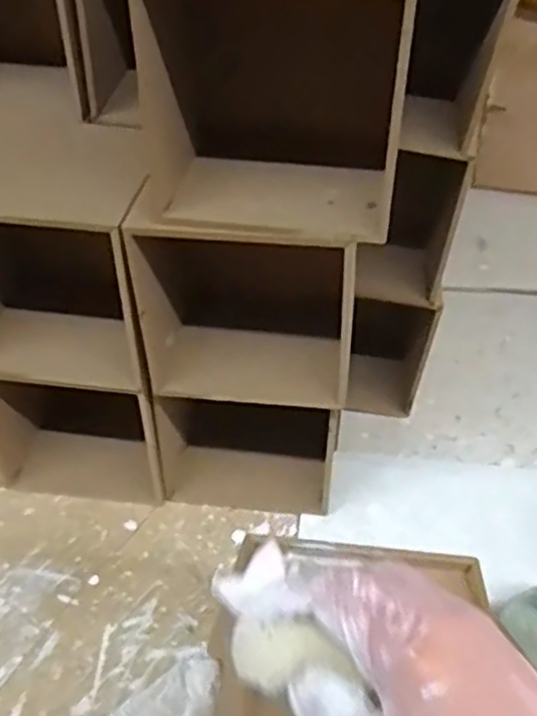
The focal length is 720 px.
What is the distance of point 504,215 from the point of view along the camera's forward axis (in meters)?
0.786

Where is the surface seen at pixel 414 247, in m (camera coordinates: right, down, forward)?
(0.106, -0.080, 0.522)

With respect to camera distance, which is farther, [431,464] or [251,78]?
[431,464]

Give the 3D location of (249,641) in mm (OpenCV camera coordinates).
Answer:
(-7, 104, 266)

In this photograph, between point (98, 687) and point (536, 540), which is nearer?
point (98, 687)

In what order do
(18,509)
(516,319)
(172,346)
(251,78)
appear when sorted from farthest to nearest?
(516,319) > (18,509) > (172,346) > (251,78)

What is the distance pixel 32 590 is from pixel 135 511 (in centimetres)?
8.2

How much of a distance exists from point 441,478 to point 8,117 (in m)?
0.375

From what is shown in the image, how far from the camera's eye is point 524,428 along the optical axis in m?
0.561

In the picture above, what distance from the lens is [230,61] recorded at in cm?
35.9

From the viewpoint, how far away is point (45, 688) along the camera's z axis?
0.405 meters

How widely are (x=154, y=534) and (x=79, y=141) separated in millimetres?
253

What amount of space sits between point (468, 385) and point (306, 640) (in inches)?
15.13

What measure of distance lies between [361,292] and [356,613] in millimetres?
285

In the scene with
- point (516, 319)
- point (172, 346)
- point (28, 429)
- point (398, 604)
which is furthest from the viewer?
point (516, 319)

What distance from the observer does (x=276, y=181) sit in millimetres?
376

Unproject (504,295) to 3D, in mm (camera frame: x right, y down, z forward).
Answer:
(225, -60, 685)

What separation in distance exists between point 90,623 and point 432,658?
0.276 meters

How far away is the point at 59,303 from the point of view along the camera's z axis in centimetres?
50.5

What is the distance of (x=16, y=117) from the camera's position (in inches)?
17.59

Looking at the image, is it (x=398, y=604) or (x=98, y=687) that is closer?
(x=398, y=604)

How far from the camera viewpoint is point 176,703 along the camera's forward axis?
322mm

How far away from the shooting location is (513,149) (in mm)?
914
